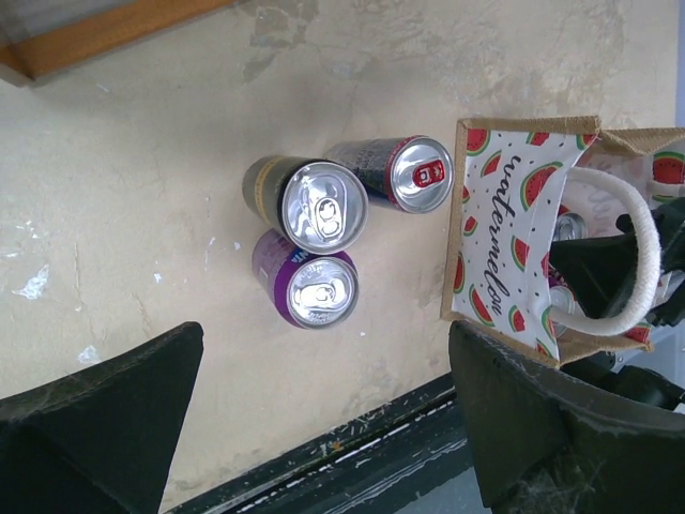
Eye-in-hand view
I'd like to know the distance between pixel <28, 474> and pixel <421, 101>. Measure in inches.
16.4 inches
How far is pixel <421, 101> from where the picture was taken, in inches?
16.3 inches
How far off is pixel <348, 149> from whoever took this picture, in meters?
0.351 meters
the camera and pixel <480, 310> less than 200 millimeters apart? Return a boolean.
false
